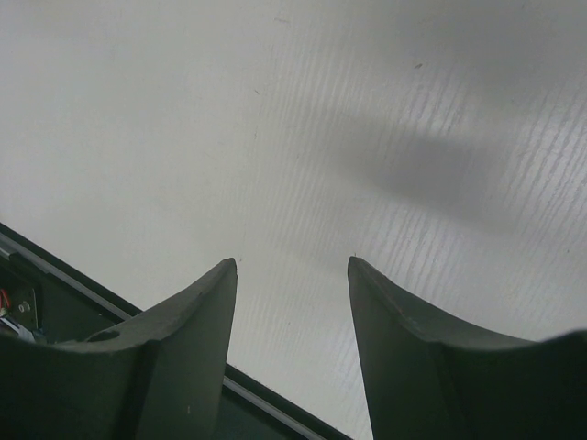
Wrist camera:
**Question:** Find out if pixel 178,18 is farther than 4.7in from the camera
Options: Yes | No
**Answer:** Yes

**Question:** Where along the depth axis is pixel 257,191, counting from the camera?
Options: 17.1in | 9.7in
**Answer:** 9.7in

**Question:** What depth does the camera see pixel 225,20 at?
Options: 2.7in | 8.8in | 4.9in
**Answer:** 8.8in

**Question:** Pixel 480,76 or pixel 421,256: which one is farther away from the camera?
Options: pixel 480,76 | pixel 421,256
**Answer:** pixel 421,256

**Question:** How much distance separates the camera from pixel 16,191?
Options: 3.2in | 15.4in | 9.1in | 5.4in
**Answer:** 15.4in

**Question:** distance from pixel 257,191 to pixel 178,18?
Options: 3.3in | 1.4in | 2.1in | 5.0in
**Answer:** 5.0in

